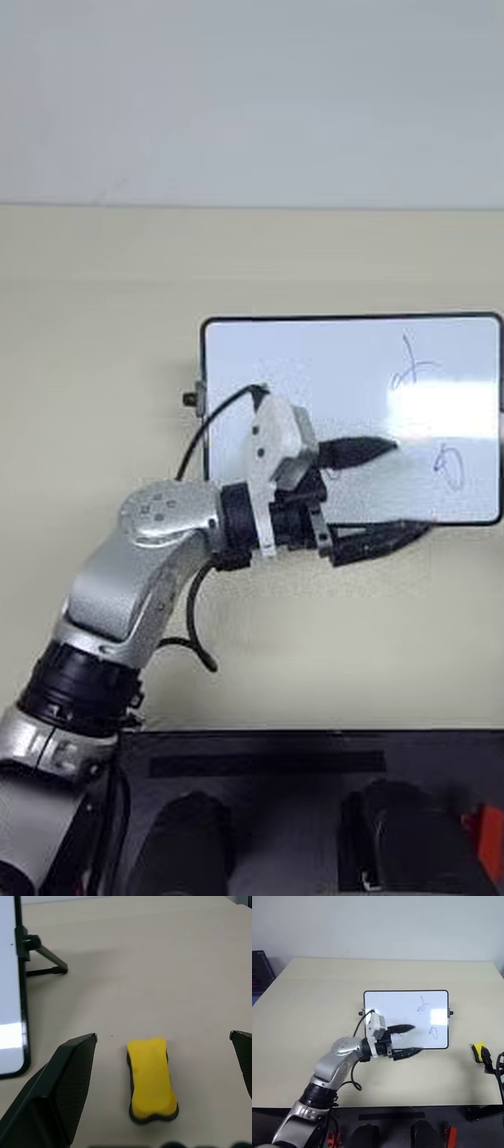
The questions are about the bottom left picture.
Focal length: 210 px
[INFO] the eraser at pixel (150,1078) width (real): 3.3 centimetres.
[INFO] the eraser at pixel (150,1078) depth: 17.0 centimetres.
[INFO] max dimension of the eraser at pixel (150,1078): 7.0 centimetres.
